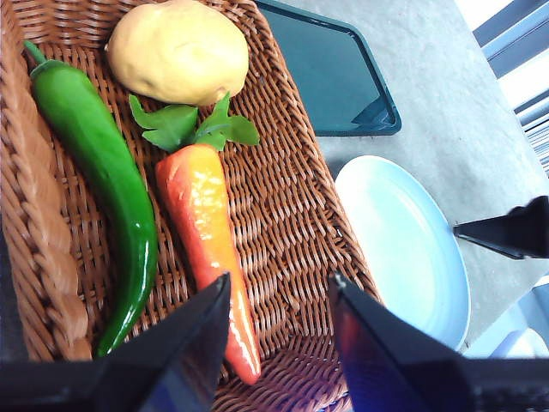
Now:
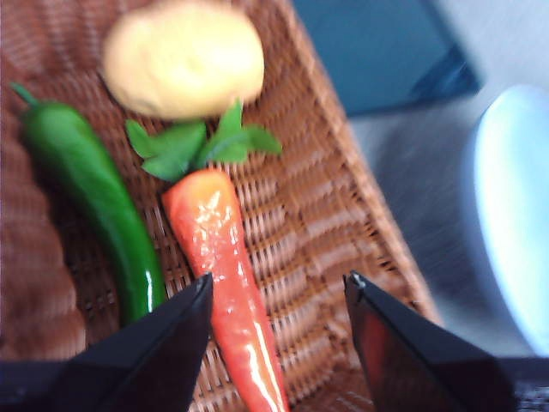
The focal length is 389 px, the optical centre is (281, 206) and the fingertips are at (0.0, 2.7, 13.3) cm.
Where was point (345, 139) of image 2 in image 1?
[311, 138]
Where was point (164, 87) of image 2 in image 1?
[168, 68]
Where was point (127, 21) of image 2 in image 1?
[140, 6]
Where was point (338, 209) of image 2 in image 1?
[301, 198]
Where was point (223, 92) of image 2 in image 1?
[216, 83]
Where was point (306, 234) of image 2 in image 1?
[271, 219]
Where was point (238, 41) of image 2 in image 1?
[232, 40]
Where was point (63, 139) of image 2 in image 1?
[76, 95]
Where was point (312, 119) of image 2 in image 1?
[284, 120]
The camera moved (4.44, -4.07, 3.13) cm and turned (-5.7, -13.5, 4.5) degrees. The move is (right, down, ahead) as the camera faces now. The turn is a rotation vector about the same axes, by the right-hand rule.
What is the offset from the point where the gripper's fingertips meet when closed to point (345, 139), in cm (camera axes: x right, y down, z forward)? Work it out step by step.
Same point in image 1: (311, 138)
Lens distortion: small
Corrected for the turn = (311, 138) rotated by (5.7, 13.5, -4.5) degrees = (401, 87)
Parallax in x = 401 - 345 = 56 px
Pixels from centre = 401 - 281 = 120 px
Depth = (focal length × move right - pixels from centre × move ahead) / parallax = (389 × 4.44 - 120 × 3.13) / 56 = (1727.16 - 375.6) / 56 = 1351.56 / 56 = 24.1 cm
Right of the camera = (x - centre x) × depth / focal length = (345 - 281) × 24.1 / 389 = 4.0 cm
Down from the camera = (y - centre y) × depth / focal length = (139 - 206) × 24.1 / 389 = -4.2 cm
From the fingertips = (right, down, depth) - fingertips = (4.0, -4.2, 24.1) - (0.0, 2.7, 13.3) = (4.0, -6.9, 10.8) cm
Is that point where the fingertips would close? no
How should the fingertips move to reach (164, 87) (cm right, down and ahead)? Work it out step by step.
Same point in image 1: (168, 68)
Lens distortion: small
Corrected for the turn = (168, 68) rotated by (5.7, 13.5, -4.5) degrees = (248, 36)
Parallax in x = 248 - 164 = 84 px
Pixels from centre = 248 - 281 = -33 px
Depth = (focal length × move right - pixels from centre × move ahead) / parallax = (389 × 4.44 - (-33) × 3.13) / 84 = (1727.16 - (-103.29)) / 84 = 1830.45 / 84 = 21.8 cm
Right of the camera = (x - centre x) × depth / focal length = (164 - 281) × 21.8 / 389 = -6.6 cm
Down from the camera = (y - centre y) × depth / focal length = (87 - 206) × 21.8 / 389 = -6.7 cm
From the fingertips = (right, down, depth) - fingertips = (-6.6, -6.7, 21.8) - (0.0, 2.7, 13.3) = (-6.6, -9.4, 8.5) cm
Is that point where the fingertips would close? no
